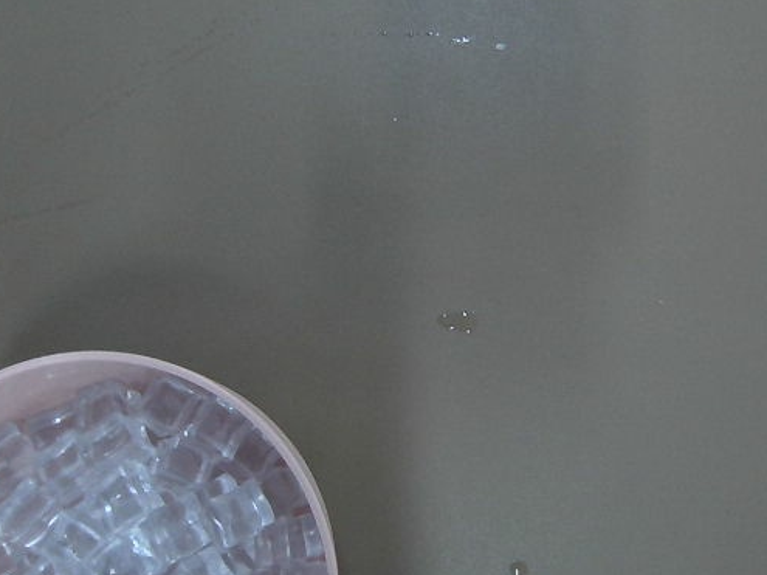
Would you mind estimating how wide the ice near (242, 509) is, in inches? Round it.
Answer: roughly 1 inch
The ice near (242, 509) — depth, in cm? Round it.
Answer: roughly 32 centimetres
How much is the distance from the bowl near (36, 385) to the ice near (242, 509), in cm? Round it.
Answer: roughly 10 centimetres
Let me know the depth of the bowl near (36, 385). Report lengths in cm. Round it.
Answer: roughly 31 centimetres
